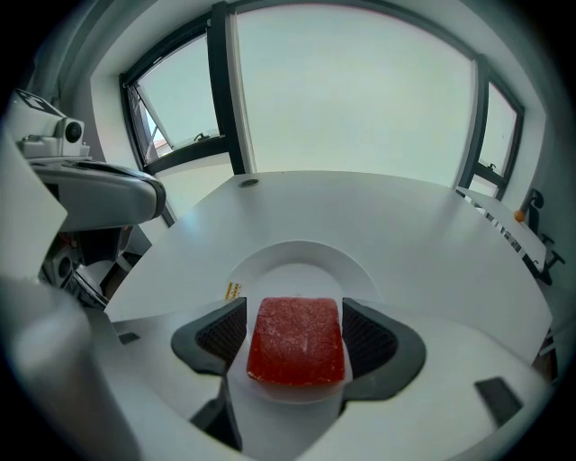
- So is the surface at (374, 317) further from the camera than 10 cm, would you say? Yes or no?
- No
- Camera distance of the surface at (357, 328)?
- 6.4 cm
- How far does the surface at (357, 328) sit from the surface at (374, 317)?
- 1.5 cm
